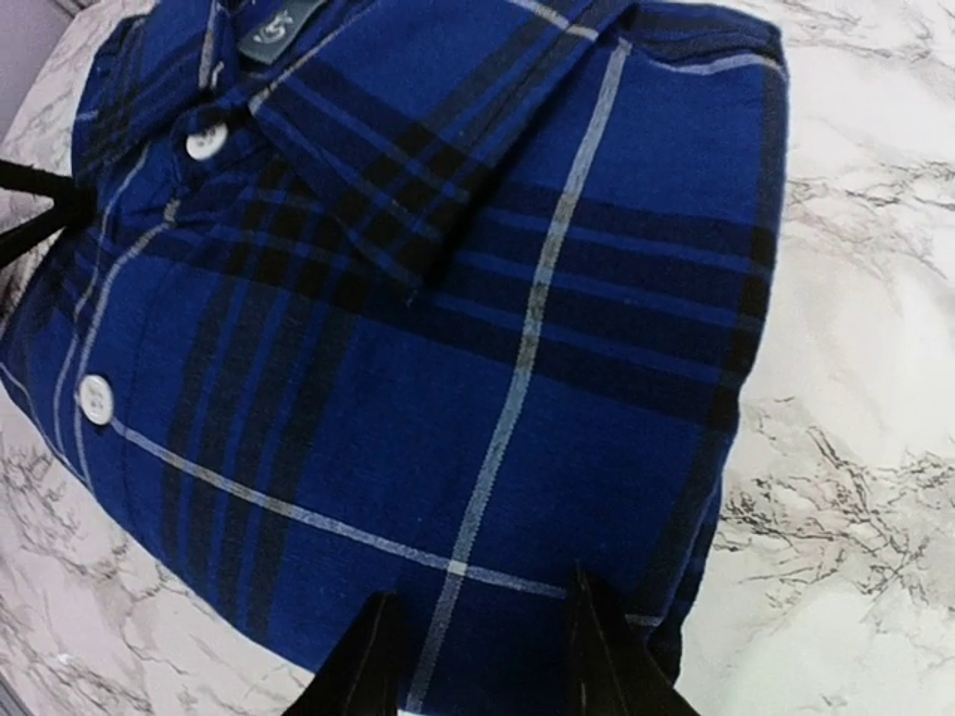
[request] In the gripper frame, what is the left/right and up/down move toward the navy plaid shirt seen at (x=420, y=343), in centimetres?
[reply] 1.0 cm left; 4.3 cm up.
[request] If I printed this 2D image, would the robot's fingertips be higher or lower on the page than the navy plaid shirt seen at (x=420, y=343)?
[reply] Lower.
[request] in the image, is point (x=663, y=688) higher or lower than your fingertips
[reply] Lower.
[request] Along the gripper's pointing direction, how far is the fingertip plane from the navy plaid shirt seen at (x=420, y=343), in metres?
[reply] 0.035 m.
